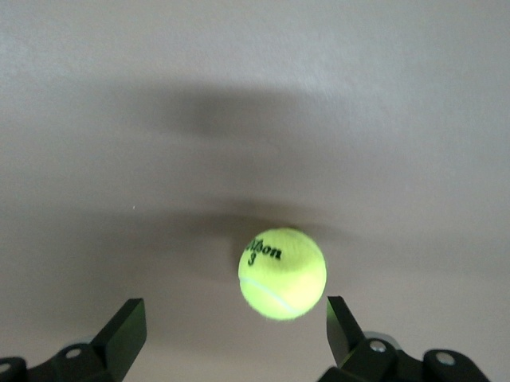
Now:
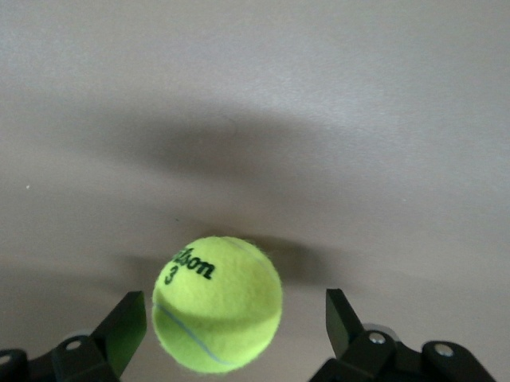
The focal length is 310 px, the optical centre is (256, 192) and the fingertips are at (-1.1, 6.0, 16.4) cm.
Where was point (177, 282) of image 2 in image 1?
[257, 264]
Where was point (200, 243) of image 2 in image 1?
[267, 235]
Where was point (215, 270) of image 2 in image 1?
[282, 254]
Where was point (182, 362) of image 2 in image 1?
[266, 314]
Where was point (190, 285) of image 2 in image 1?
[266, 265]
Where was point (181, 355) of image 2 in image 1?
[265, 309]
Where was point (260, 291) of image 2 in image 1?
[313, 264]
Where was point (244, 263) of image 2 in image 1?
[300, 247]
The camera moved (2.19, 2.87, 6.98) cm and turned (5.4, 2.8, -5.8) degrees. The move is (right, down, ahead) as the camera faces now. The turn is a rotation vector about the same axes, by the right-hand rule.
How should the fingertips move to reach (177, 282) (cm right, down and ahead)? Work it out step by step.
Same point in image 1: (257, 264)
Lens distortion: small
Corrected for the turn = (257, 264) rotated by (-5.4, -2.8, 5.8) degrees = (233, 295)
Parallax in x = 233 - 177 = 56 px
Pixels from centre = 233 - 256 = -23 px
Depth = (focal length * move right - pixels from centre * move ahead) / parallax = (310 * 2.19 - (-23) * 6.98) / 56 = (678.9 - (-160.54)) / 56 = 839.44 / 56 = 15.0 cm
Right of the camera = (x - centre x) * depth / focal length = (177 - 256) * 15.0 / 310 = -3.8 cm
Down from the camera = (y - centre y) * depth / focal length = (282 - 192) * 15.0 / 310 = 4.4 cm
From the fingertips = (right, down, depth) - fingertips = (-3.8, 4.4, 15.0) - (-1.1, 6.0, 16.4) = (-2.7, -1.6, -1.4) cm
Would the fingertips close on that exact spot? maybe
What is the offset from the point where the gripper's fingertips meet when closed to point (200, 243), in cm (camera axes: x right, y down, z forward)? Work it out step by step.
Same point in image 1: (267, 235)
Lens distortion: small
Corrected for the turn = (267, 235) rotated by (-5.4, -2.8, 5.8) degrees = (246, 265)
Parallax in x = 246 - 200 = 46 px
Pixels from centre = 246 - 256 = -10 px
Depth = (focal length * move right - pixels from centre * move ahead) / parallax = (310 * 2.19 - (-10) * 6.98) / 46 = (678.9 - (-69.8)) / 46 = 748.7 / 46 = 16.3 cm
Right of the camera = (x - centre x) * depth / focal length = (200 - 256) * 16.3 / 310 = -2.9 cm
Down from the camera = (y - centre y) * depth / focal length = (243 - 192) * 16.3 / 310 = 2.7 cm
From the fingertips = (right, down, depth) - fingertips = (-2.9, 2.7, 16.3) - (-1.1, 6.0, 16.4) = (-1.8, -3.3, -0.1) cm
Would the fingertips close on that exact spot? no
